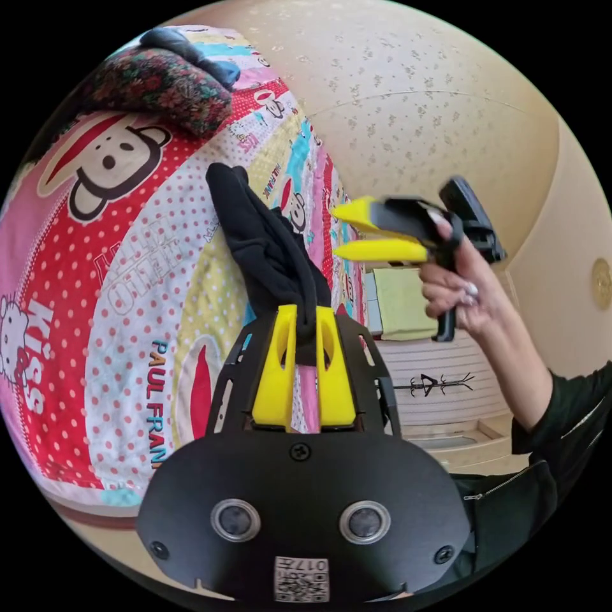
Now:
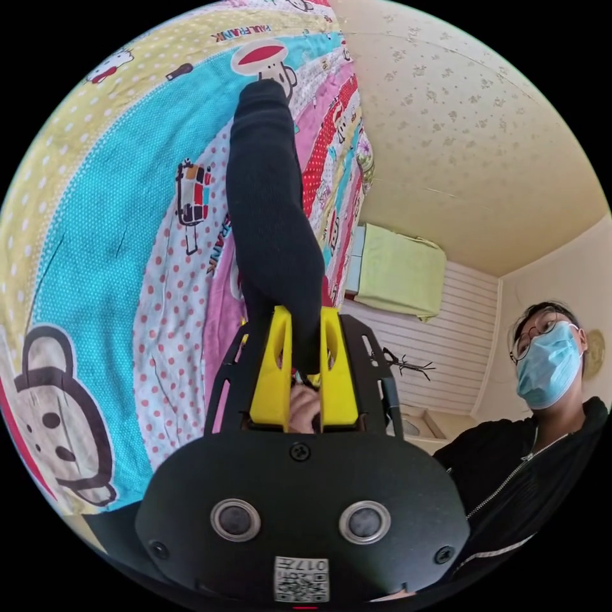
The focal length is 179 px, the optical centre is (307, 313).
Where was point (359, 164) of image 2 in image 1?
[352, 228]
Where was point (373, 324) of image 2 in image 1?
[406, 356]
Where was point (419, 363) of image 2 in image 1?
[458, 377]
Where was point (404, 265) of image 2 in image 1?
[416, 294]
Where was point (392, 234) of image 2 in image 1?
[397, 271]
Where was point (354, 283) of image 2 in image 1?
[377, 324]
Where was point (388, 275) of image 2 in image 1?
[405, 307]
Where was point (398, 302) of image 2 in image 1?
[421, 329]
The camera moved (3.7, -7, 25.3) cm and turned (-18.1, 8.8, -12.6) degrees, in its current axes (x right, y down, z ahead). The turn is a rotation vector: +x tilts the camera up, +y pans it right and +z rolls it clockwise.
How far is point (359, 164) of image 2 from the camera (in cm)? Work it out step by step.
In image 1: (352, 228)
Lens distortion: too large to triangulate
Depth by eye ~ 91.7 cm
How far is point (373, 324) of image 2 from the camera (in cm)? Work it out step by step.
In image 1: (406, 356)
Lens distortion: too large to triangulate
Depth by eye ~ 252.9 cm
